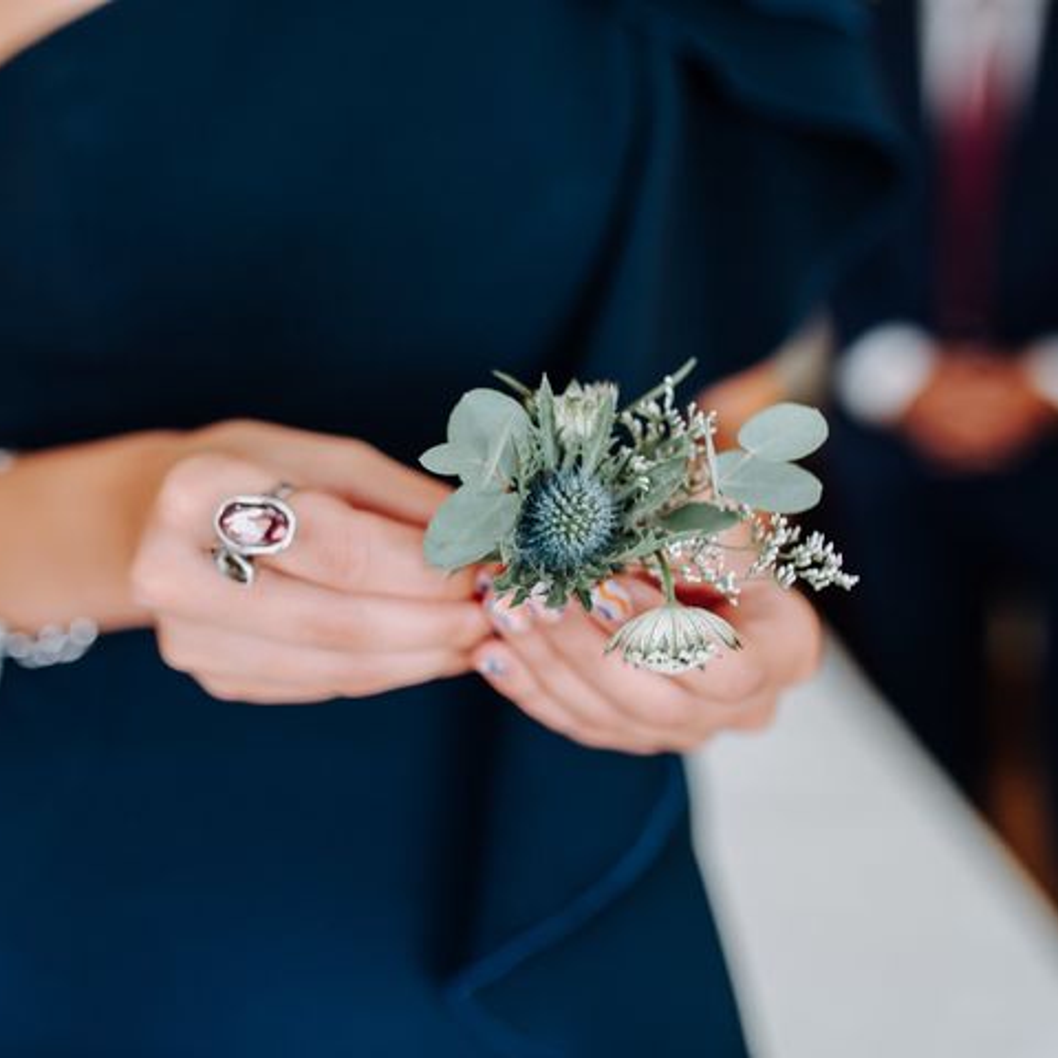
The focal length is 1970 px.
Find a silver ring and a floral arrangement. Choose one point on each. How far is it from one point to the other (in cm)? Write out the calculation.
Silver ring: at (252, 532), depth ~ 59.4 cm
Floral arrangement: at (629, 503), depth ~ 53.3 cm
Gap in the image plane ~ 11.0 cm
Depth gap = 59.4 - 53.3 = 6.1 cm
Total distance = sqrt(gap in the image plane**2 + depth gap**2) = sqrt(11.0**2 + 6.1**2) = 12.6 cm
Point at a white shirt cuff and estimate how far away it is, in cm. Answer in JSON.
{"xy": [884, 373], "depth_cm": 164.1}
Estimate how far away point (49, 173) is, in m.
0.72
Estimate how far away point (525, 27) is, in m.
0.75
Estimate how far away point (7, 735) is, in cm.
78.3
